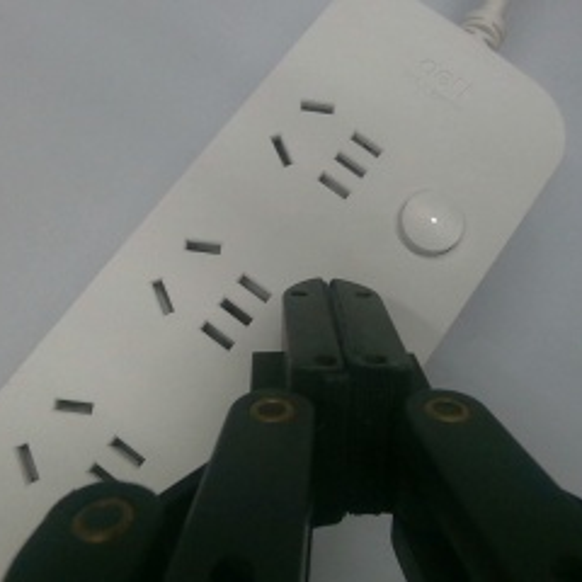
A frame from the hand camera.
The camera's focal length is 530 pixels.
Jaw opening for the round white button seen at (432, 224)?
14 mm
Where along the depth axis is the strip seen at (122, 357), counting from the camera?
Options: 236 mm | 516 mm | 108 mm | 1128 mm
108 mm
